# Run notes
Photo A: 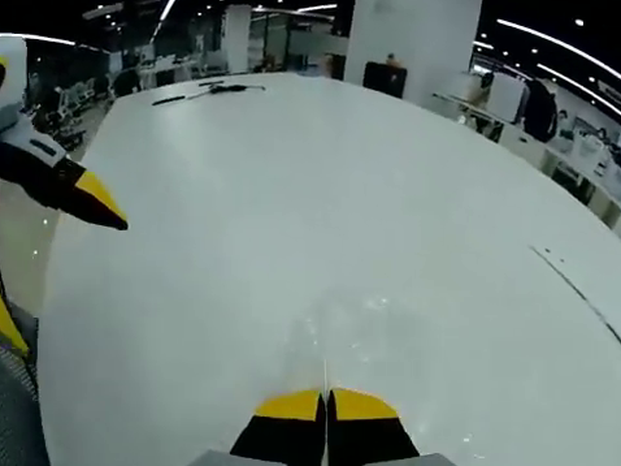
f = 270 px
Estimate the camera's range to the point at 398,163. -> 45.3 centimeters
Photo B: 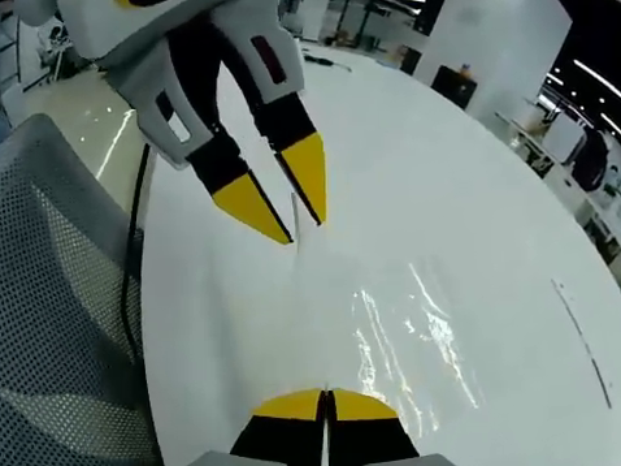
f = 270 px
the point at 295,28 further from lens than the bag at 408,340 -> yes
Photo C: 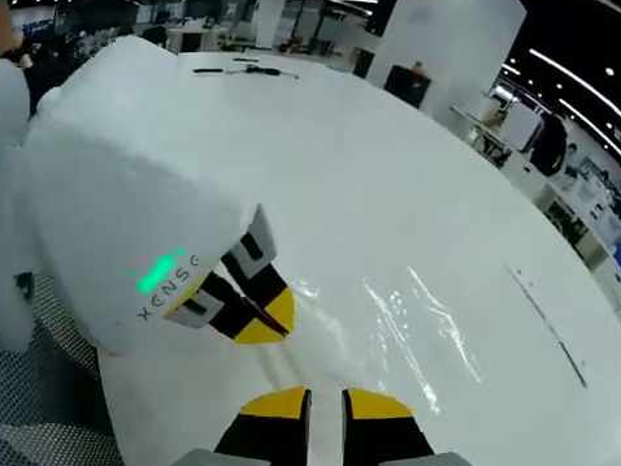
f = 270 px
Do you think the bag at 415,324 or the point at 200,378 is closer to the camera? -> the point at 200,378
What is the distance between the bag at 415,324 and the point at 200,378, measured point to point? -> 21.7 centimeters
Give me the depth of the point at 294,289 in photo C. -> 26.2 centimeters
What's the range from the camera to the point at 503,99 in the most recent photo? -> 400.8 centimeters
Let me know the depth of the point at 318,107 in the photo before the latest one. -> 54.0 centimeters
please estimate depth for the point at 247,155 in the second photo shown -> 35.4 centimeters
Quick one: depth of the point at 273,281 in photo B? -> 23.1 centimeters
